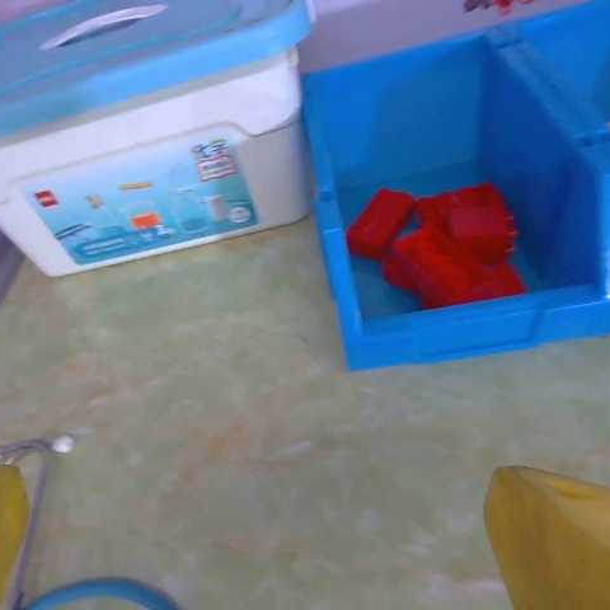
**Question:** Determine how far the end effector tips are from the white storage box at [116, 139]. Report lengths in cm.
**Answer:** Close to 33.5 cm.

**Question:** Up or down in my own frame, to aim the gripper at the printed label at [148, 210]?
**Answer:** The gripper should go down.

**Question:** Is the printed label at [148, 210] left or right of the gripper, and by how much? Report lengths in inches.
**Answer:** Looks like 3.8 in left.

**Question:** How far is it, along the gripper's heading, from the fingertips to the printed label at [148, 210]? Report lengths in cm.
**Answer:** That'd be 34.7 cm.

